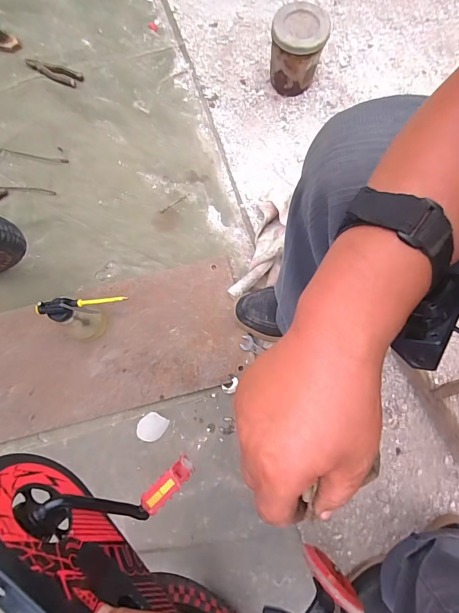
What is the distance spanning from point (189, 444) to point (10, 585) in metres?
0.381

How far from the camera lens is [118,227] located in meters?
0.779

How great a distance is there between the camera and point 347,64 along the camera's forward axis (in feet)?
2.910

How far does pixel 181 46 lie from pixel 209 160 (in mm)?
374

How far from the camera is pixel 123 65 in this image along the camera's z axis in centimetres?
89.2

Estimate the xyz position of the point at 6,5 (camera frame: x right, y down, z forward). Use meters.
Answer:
(-0.604, -0.816, 0.944)

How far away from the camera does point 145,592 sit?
39.7 cm

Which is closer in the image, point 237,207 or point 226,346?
point 226,346

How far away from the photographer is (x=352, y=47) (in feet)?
2.934

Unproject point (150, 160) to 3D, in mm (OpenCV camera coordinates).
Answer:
(-186, -343, 821)

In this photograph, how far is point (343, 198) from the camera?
0.943ft

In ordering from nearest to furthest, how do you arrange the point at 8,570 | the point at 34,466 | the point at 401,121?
the point at 401,121 → the point at 8,570 → the point at 34,466

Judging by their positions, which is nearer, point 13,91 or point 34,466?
point 34,466

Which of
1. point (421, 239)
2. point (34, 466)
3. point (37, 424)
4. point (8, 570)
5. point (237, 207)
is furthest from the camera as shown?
point (237, 207)

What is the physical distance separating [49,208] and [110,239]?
0.522 ft

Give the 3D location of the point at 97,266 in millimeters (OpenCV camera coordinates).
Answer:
(-289, -88, 763)

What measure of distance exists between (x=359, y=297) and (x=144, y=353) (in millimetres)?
569

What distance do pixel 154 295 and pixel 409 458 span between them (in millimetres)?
588

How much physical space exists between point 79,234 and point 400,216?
73.2cm

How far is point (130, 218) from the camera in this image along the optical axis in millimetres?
788

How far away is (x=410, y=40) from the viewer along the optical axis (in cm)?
88.5

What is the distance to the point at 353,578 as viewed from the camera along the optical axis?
59.7cm

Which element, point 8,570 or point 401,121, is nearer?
point 401,121
